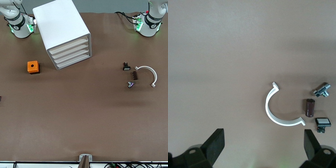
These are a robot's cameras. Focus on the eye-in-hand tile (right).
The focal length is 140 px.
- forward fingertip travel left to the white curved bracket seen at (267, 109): 32 cm
